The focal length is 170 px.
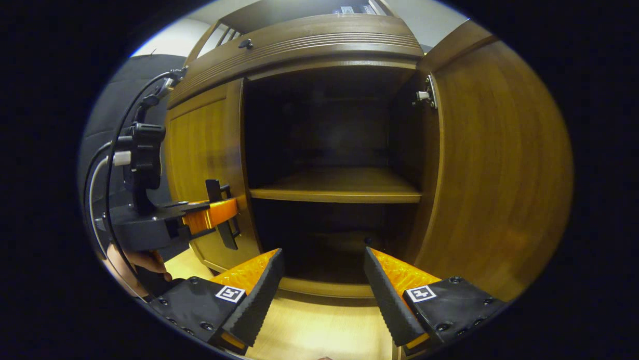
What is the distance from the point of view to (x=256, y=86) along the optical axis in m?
0.230

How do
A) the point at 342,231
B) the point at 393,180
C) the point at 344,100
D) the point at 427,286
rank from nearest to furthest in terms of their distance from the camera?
the point at 427,286 → the point at 393,180 → the point at 344,100 → the point at 342,231

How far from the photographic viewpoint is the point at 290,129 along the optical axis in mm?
528

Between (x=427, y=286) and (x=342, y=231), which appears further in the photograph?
(x=342, y=231)

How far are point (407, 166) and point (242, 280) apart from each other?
324 millimetres

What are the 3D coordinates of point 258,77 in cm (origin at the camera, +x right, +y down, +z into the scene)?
(-9.7, -18.3, 20.4)

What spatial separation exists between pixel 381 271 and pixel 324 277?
1.145 feet

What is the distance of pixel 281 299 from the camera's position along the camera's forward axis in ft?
1.202

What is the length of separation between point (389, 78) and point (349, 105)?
0.265 metres

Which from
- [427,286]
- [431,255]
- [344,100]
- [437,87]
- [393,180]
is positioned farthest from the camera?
[344,100]

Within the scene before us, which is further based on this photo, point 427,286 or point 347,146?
point 347,146

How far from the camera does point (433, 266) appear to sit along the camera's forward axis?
0.147 m

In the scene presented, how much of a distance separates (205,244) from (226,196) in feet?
0.697

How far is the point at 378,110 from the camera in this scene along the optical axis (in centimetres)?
46.4

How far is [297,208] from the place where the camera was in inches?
23.80

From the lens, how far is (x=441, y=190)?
0.157 m

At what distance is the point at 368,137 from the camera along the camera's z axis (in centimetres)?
49.4

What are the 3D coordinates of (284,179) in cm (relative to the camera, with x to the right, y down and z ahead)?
(-7.0, -0.1, 33.2)

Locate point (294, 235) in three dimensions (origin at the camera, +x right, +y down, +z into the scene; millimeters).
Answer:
(-91, 229, 573)

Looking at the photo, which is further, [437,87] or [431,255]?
[431,255]

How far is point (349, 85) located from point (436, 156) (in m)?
0.252

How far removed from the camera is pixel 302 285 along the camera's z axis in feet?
1.105

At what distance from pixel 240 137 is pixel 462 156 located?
28.0 centimetres
